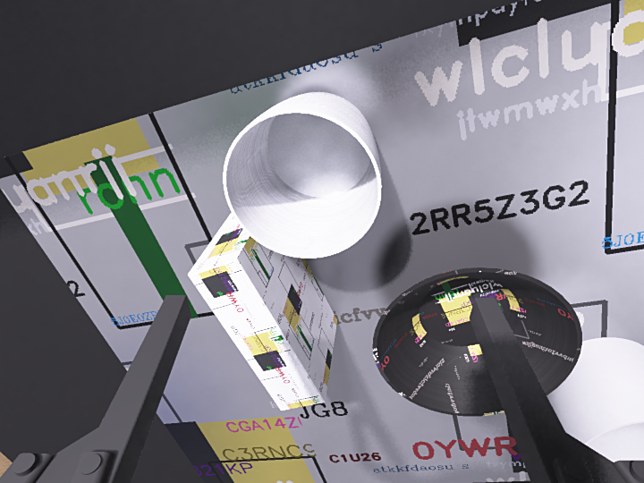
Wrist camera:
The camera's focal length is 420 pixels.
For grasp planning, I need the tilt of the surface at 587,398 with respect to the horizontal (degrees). 89
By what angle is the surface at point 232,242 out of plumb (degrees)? 0
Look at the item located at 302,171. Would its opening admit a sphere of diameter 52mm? yes
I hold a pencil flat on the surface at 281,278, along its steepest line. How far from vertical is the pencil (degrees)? 0
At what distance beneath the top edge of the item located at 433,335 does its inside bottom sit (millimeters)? 36
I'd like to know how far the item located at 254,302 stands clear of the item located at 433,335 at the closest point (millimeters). 30
